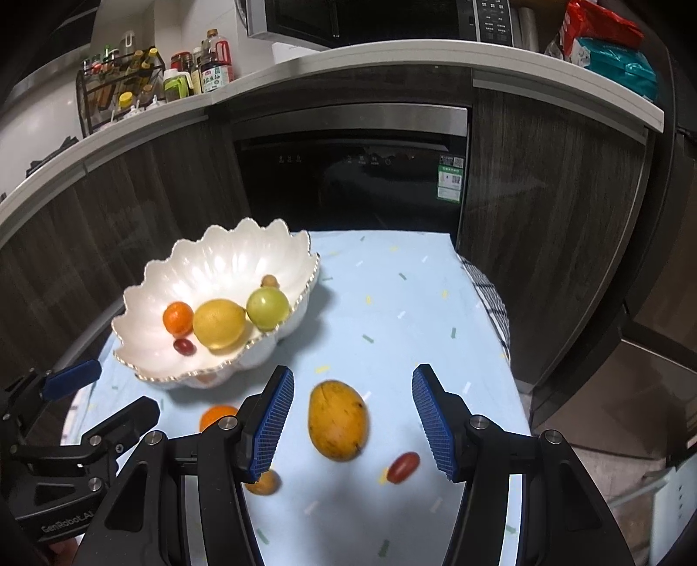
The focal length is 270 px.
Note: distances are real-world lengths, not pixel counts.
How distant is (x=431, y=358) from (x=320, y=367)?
11.2cm

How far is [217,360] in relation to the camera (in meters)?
0.269

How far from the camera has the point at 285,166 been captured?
1.862 feet

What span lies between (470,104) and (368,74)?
0.598 feet

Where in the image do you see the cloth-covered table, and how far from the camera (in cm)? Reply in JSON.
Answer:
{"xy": [414, 305], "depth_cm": 31.6}

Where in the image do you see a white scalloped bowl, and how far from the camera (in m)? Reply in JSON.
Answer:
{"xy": [153, 279], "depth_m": 0.320}

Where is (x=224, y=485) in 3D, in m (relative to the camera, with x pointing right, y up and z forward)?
(-0.032, -0.046, 0.049)

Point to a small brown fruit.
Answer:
[262,482]

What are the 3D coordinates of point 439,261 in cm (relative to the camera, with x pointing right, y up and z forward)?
(12.4, 5.4, 36.5)

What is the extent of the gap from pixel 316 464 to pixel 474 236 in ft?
1.475

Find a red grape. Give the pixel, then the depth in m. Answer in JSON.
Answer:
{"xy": [403, 467], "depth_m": 0.170}

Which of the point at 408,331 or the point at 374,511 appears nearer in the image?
the point at 374,511

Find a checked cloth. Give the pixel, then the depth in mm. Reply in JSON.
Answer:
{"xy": [492, 301], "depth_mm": 309}

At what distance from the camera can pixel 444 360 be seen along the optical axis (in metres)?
0.252

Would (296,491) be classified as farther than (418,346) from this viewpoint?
No

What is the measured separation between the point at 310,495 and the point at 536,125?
531 mm

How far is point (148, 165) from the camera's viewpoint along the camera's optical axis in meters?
0.435

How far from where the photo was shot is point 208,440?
0.065 meters

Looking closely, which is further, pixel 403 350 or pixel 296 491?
pixel 403 350

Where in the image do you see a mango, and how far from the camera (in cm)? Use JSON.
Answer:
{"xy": [338, 420], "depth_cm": 18.8}

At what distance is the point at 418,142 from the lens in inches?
15.55

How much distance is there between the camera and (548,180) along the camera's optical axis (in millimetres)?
313

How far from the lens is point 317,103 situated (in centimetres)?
42.4
